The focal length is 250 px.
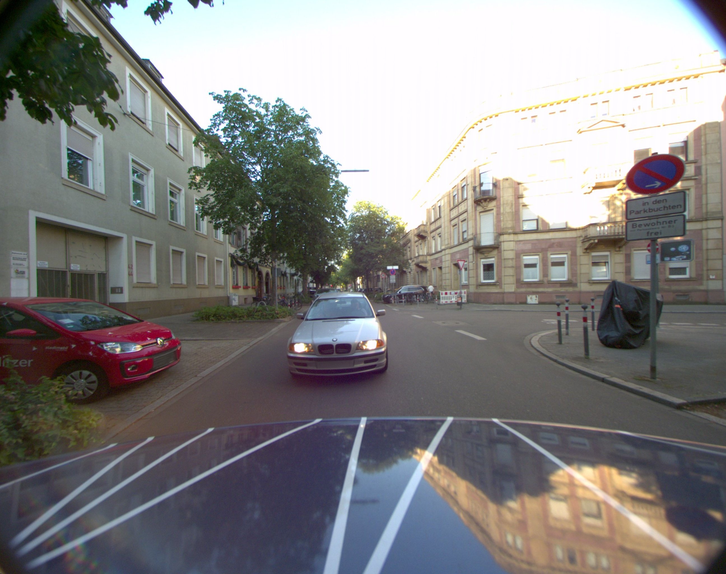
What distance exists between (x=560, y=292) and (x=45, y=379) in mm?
22514

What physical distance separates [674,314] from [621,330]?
44.8 ft

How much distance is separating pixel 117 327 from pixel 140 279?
9.41 metres

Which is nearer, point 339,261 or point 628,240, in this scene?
point 628,240

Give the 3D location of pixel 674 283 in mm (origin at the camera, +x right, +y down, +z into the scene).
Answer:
(19124, -380, 15727)

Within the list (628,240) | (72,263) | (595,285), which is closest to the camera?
(628,240)

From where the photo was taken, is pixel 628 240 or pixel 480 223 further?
pixel 480 223

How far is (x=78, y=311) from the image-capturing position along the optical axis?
4409 millimetres

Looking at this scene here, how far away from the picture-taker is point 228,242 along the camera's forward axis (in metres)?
21.2

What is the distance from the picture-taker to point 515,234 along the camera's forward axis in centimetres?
1809

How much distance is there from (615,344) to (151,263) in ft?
58.0

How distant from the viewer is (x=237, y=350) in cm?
720

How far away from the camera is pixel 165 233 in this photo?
44.4ft

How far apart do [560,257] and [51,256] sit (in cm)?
2579

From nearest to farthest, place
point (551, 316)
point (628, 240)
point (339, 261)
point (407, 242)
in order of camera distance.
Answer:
point (628, 240) < point (551, 316) < point (407, 242) < point (339, 261)

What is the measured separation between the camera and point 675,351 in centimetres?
590

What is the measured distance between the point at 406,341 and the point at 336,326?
10.7 feet

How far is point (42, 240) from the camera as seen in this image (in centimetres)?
852

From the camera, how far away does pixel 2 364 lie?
3.33 metres

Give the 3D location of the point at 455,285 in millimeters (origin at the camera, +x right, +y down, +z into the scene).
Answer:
(8633, -408, 24091)

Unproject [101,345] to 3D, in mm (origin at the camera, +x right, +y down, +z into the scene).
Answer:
(-3846, 819, 3733)

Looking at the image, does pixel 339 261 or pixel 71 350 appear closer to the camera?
pixel 71 350

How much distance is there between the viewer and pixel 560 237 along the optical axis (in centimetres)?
1739
